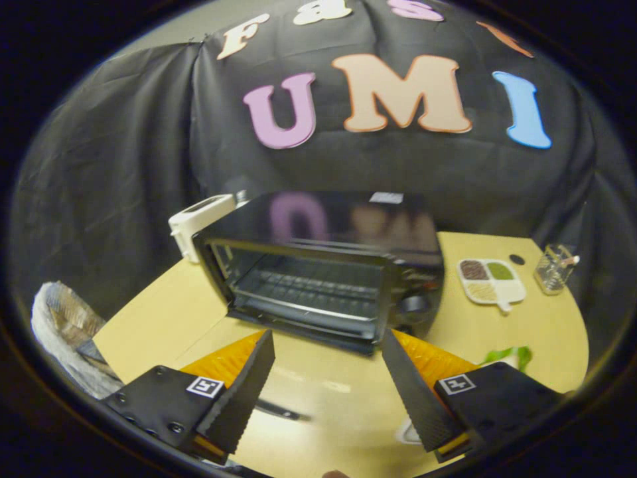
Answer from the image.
table visible - 1
camera range to the point at column 452, row 166 - 50 cm
range offset the point at column 360, row 130 behind the point at column 517, row 255 - 15 cm
